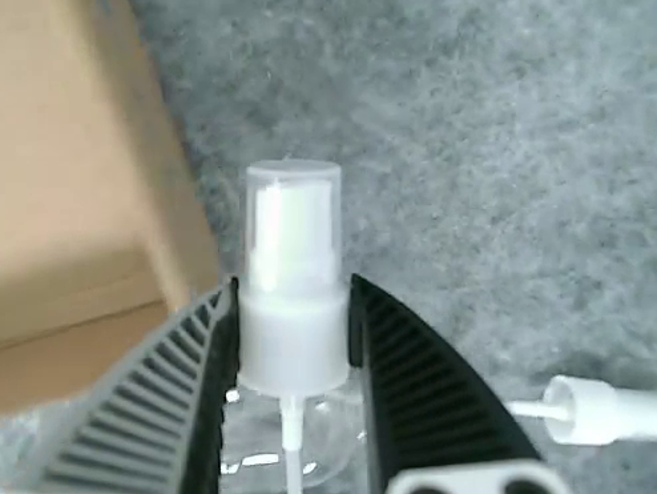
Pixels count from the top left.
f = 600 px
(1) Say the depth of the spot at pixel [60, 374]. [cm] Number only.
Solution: 17.6
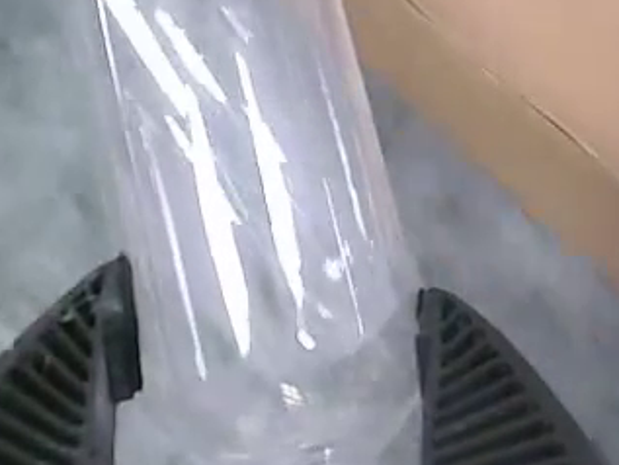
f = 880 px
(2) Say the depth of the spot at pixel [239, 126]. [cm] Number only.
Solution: 13.3
